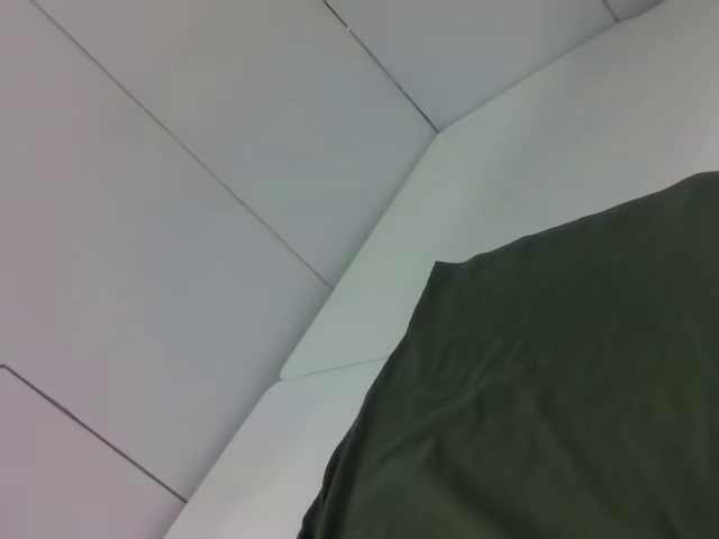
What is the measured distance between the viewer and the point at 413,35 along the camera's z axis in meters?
1.184

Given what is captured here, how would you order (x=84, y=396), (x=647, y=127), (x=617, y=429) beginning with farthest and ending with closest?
1. (x=84, y=396)
2. (x=647, y=127)
3. (x=617, y=429)

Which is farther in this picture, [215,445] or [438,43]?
[438,43]

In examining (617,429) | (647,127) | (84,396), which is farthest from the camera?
(84,396)

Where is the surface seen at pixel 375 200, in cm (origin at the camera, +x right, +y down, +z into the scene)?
(1.7, -12.5, 118.8)

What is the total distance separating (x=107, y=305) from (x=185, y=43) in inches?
16.25

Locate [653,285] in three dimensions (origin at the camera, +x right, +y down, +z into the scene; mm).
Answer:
(205, 10, 490)

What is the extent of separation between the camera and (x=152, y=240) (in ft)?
3.109

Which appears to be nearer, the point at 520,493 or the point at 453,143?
the point at 520,493

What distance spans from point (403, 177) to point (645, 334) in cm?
81.5

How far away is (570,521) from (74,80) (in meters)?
0.834

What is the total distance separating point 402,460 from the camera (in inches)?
22.03

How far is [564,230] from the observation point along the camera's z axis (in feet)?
2.103

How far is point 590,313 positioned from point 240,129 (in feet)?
2.289

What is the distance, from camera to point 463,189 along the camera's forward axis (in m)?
0.967

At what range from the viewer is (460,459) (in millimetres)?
505

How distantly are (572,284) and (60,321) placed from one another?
2.075 ft

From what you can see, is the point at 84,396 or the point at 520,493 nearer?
the point at 520,493

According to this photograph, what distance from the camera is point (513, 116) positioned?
104.7cm

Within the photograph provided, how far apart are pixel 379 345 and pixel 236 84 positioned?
0.515 metres

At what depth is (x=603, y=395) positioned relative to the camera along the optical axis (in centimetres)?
44.4

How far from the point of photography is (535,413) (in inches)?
18.91

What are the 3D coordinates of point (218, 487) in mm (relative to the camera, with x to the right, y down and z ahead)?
(-181, 266, 842)
